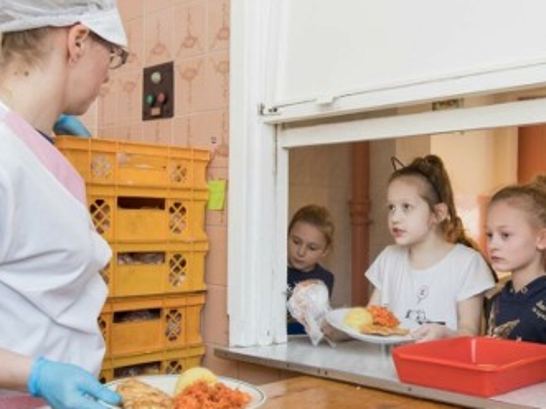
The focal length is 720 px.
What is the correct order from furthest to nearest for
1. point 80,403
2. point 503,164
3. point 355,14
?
point 503,164
point 355,14
point 80,403

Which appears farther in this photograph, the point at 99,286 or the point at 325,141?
the point at 325,141

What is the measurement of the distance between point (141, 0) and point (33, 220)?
1.42m

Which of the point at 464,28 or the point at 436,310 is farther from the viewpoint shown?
the point at 436,310

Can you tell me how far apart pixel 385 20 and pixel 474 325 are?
0.98 meters

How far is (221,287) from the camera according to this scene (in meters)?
2.26

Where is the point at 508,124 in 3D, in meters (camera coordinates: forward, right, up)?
(1.53, 0.52, 0.18)

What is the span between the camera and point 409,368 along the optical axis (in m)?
1.55

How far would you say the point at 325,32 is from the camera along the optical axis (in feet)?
6.48

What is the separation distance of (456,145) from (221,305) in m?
1.97

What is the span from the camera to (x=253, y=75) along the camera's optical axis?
2.14 meters

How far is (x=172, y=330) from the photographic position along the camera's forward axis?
2.26m

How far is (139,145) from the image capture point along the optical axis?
2.13m

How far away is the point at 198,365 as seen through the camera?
7.72ft

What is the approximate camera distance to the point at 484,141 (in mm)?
3945

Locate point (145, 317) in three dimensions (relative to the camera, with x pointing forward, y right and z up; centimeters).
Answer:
(220, -37, -34)

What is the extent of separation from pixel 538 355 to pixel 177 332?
1155 millimetres

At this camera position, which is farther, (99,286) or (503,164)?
(503,164)

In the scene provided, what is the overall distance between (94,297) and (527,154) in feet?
10.2

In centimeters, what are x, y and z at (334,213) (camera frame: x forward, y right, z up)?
(312, 27, -4)

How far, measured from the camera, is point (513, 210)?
2.01 metres

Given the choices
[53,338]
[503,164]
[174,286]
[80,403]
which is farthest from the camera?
[503,164]

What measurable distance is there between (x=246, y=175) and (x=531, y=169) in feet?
8.03
